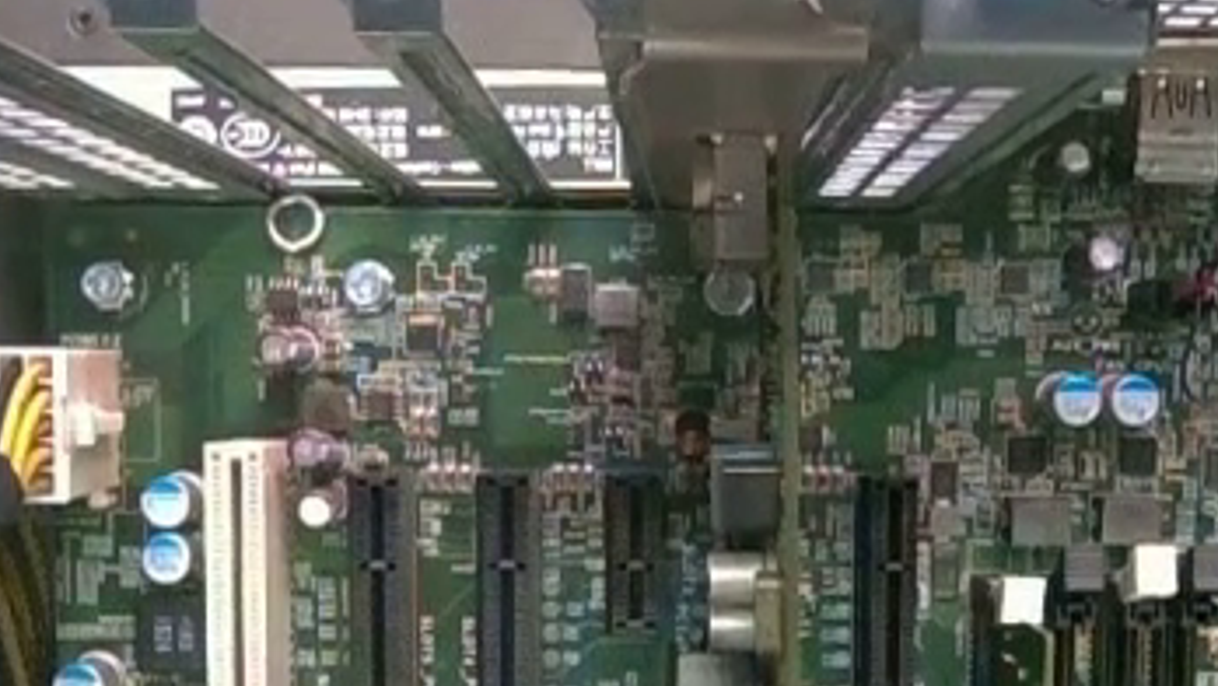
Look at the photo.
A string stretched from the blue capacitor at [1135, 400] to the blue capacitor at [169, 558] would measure 6.1 inches.
